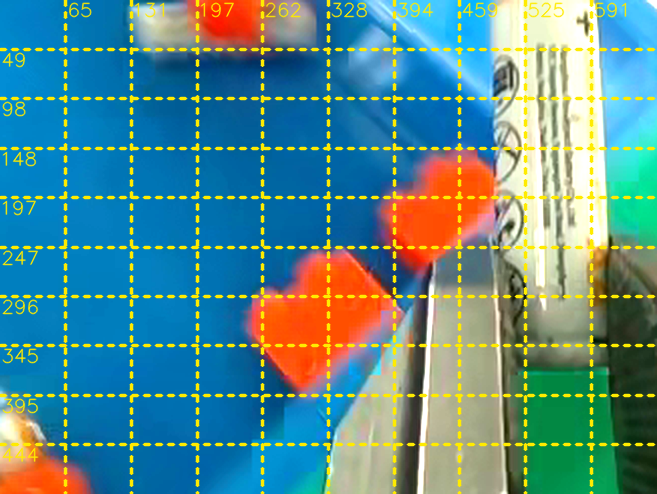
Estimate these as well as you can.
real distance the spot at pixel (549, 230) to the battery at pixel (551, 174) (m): 0.007
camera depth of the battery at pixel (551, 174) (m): 0.096
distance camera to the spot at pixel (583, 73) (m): 0.100
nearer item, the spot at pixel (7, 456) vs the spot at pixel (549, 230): spot at pixel (549, 230)
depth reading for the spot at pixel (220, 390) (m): 0.194
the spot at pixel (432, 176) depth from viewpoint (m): 0.203
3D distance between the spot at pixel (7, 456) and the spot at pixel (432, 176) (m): 0.116
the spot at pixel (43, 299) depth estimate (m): 0.204
